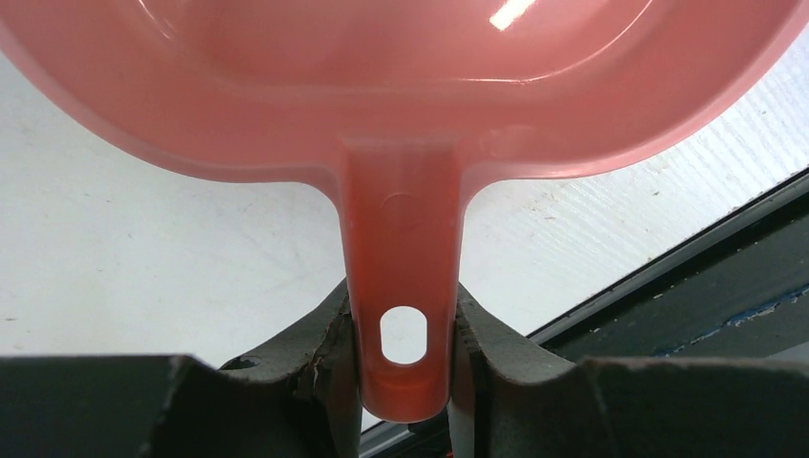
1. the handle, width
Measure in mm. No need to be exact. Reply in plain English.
26 mm, roughly.
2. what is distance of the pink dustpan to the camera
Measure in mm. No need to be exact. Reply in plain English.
I'd say 104 mm.
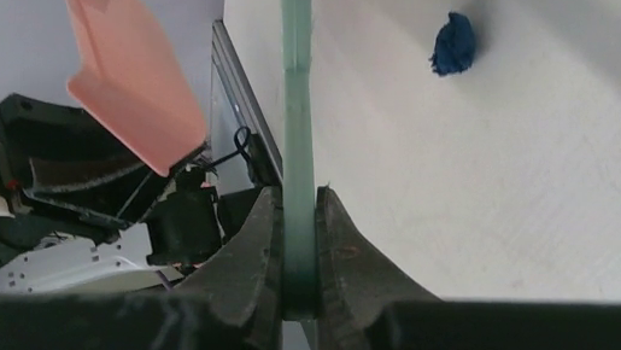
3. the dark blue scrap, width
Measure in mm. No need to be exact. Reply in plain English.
20 mm, roughly.
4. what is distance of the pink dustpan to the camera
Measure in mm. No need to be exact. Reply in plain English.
I'd say 248 mm.
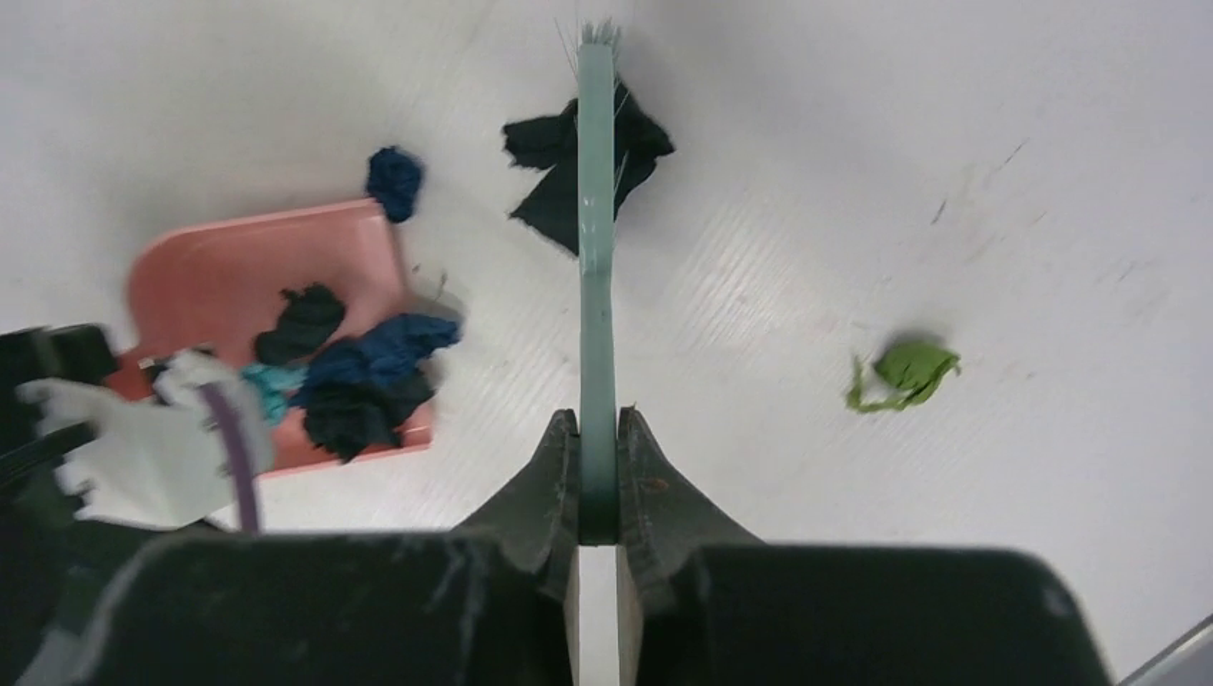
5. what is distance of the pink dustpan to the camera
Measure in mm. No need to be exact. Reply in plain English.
I'd say 357 mm.
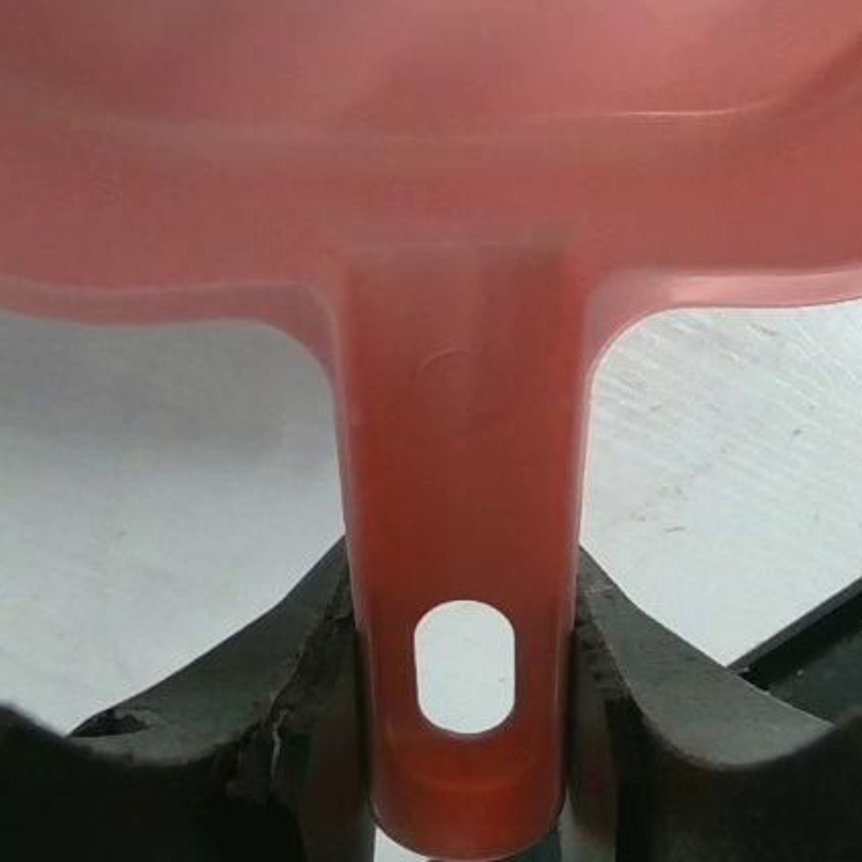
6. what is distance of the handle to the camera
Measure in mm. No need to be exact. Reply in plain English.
I'd say 93 mm.
